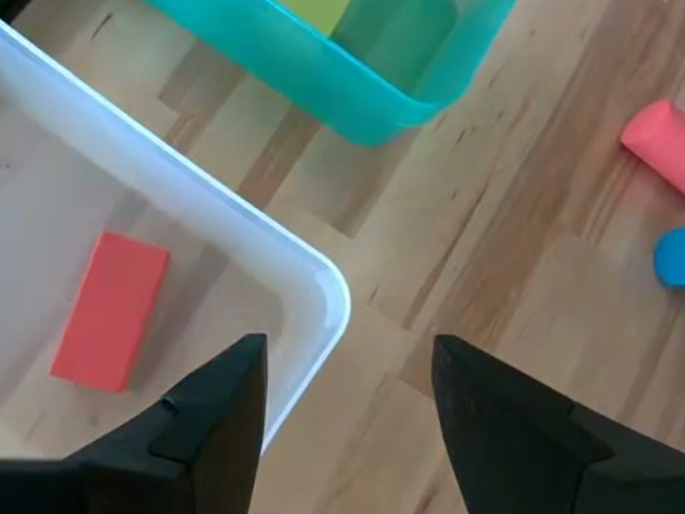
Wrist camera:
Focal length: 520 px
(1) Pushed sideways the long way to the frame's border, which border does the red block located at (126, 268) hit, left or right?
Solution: Right
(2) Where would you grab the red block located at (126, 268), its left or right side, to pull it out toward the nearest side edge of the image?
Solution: Left
